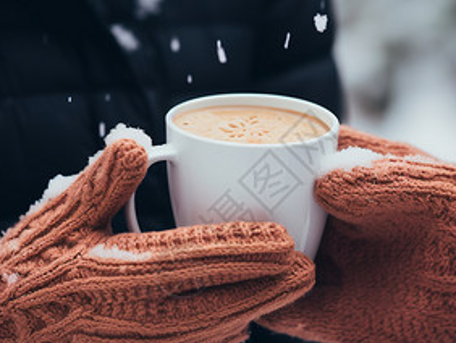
(1) Do you know how wide the white ceramic mug near (x=246, y=172) is?
Solution: 8.2 centimeters
(2) How long is the hot drink please?
Solution: 8.1 centimeters
(3) The hot drink near (x=251, y=125) to the mug rim near (x=253, y=101), how far?
Solution: 2.7 centimeters
(4) How long is the mug rim physically?
Solution: 9.1 centimeters
